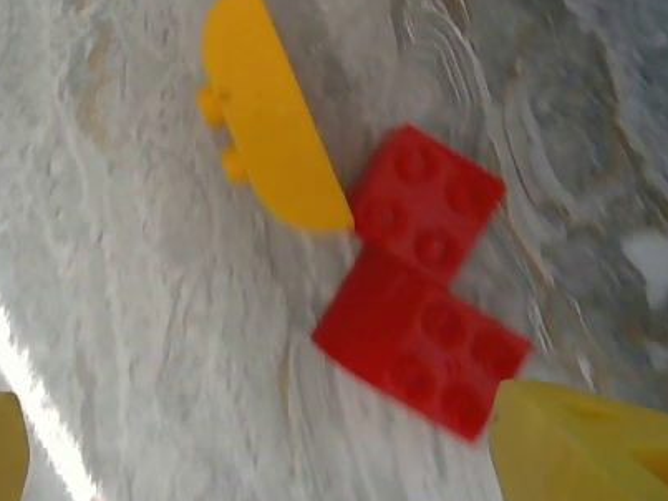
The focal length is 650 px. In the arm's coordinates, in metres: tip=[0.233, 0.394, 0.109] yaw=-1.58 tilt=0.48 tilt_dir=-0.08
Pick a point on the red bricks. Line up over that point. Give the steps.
Red bricks: at (423, 294)
Where the gripper would land: (244, 307)
Error right in the image ≈ 0.046 m
Error up in the image ≈ 0.005 m
Image right, in the arm's axes = (cos(yaw), sin(yaw)) = (cos(-1.58), sin(-1.58)) = (-0.009, -1.000)
Image up, in the arm's axes = (-sin(yaw), cos(yaw)) = (1.000, -0.009)
Move = error right × image right + error up × image up = 0.046 × (-0.009, -1.000) + 0.005 × (1.000, -0.009) = (0.005, -0.046) m
Goal = tip + move = (0.233, 0.394) + (0.005, -0.046) = (0.238, 0.348) m
Length of the move = √(0.005² + (-0.046)²) = 0.046 m
Lined up before moving (within 0.02 m)? 0.046 ≥ 0.02, so no
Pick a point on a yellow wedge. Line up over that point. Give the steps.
Yellow wedge: at (266, 128)
Where the gripper would land: (244, 307)
Error right in the image ≈ 0.006 m
Error up in the image ≈ 0.047 m
Image right, in the arm's axes = (cos(yaw), sin(yaw)) = (cos(-1.58), sin(-1.58)) = (-0.009, -1.000)
Image up, in the arm's axes = (-sin(yaw), cos(yaw)) = (1.000, -0.009)
Move = error right × image right + error up × image up = 0.006 × (-0.009, -1.000) + 0.047 × (1.000, -0.009) = (0.047, -0.006) m
Goal = tip + move = (0.233, 0.394) + (0.047, -0.006) = (0.280, 0.388) m
Length of the move = √(0.047² + (-0.006)²) = 0.047 m
Lined up before moving (within 0.02 m)? 0.047 ≥ 0.02, so no
